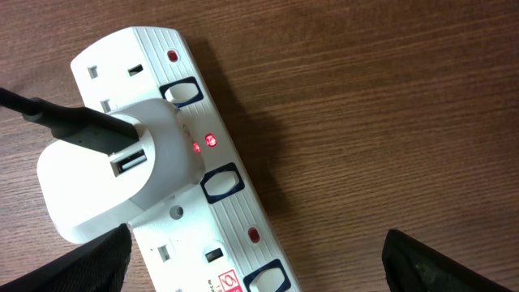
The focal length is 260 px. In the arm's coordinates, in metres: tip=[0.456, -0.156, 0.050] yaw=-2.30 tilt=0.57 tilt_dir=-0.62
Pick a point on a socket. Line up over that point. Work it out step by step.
Socket: pixel (227, 203)
Where the gripper would land: (262, 224)
Offset right in the picture ~ -0.018 m
Offset up in the picture ~ 0.011 m
Picture right, in the arm's axes = (cos(yaw), sin(yaw)) = (cos(-2.30), sin(-2.30)) = (-0.666, -0.746)
Picture up, in the arm's axes = (-sin(yaw), cos(yaw)) = (0.746, -0.666)
Move = offset right * picture right + offset up * picture up = -0.018 * (-0.666, -0.746) + 0.011 * (0.746, -0.666) = (0.020, 0.006) m
New position = tip + move = (0.456, -0.156) + (0.020, 0.006) = (0.476, -0.150) m
Distance to move = sqrt(0.020**2 + 0.006**2) = 0.021 m
Already lined up (within 0.02 m)? 0.021 >= 0.02, so no
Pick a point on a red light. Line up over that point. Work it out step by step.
Red light: pixel (211, 139)
Where the gripper would land: (262, 224)
Offset right in the picture ~ -0.028 m
Offset up in the picture ~ 0.043 m
Picture right, in the arm's axes = (cos(yaw), sin(yaw)) = (cos(-2.30), sin(-2.30)) = (-0.666, -0.746)
Picture up, in the arm's axes = (-sin(yaw), cos(yaw)) = (0.746, -0.666)
Move = offset right * picture right + offset up * picture up = -0.028 * (-0.666, -0.746) + 0.043 * (0.746, -0.666) = (0.051, -0.008) m
New position = tip + move = (0.456, -0.156) + (0.051, -0.008) = (0.507, -0.164) m
Distance to move = sqrt(0.051**2 + (-0.008)**2) = 0.052 m
Already lined up (within 0.02 m)? 0.052 >= 0.02, so no
